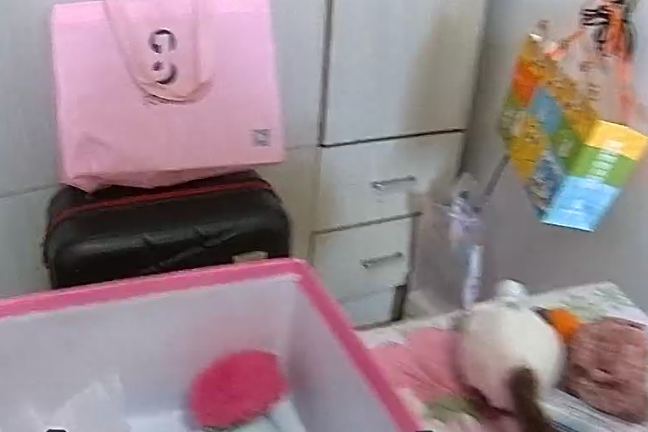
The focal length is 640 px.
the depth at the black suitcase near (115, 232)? approximately 0.855 m
